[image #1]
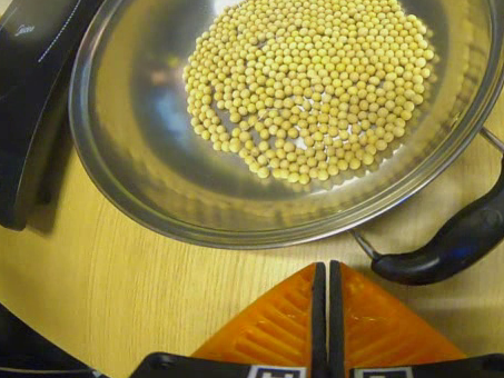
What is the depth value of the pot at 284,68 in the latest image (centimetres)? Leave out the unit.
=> 22.6
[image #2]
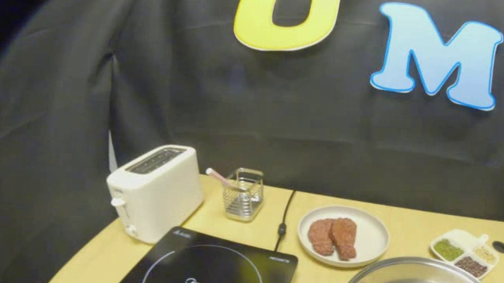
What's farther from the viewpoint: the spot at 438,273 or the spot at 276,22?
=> spot at 276,22
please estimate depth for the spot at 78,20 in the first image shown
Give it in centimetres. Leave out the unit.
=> 28.1
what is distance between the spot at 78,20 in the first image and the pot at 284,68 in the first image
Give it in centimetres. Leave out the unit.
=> 22.0
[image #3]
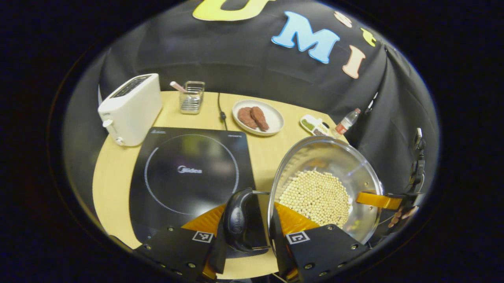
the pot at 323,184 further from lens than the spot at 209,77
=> no
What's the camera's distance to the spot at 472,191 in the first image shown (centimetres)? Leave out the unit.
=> 17.2
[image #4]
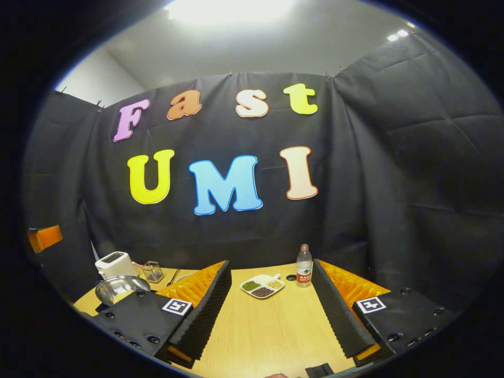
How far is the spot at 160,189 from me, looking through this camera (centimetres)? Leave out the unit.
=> 81.8
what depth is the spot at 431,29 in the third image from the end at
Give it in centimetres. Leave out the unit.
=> 51.1
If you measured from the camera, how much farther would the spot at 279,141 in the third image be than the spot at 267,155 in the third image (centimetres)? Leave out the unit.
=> 4.5
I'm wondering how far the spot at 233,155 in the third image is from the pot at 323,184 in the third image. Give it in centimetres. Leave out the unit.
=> 19.9
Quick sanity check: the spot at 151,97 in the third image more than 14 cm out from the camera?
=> yes
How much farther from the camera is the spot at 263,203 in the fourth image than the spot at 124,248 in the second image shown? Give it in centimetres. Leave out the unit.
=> 32.0
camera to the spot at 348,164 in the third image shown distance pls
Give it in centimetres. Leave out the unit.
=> 22.0
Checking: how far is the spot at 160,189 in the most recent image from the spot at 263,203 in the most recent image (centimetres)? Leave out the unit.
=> 56.4
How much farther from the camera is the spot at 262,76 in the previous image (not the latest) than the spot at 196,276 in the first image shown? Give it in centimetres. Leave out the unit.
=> 18.5
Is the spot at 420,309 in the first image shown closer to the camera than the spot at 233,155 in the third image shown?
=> yes
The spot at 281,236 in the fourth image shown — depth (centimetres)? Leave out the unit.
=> 82.6
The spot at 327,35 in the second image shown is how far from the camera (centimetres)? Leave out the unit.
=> 63.3
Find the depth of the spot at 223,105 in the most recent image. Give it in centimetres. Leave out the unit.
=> 86.3
